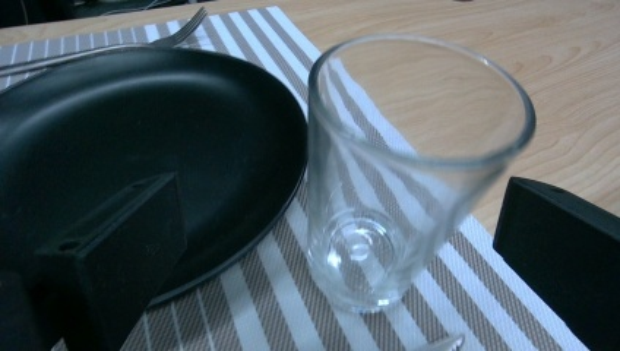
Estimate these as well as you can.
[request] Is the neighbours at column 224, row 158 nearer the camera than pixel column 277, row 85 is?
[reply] I can't see the neighbours here.
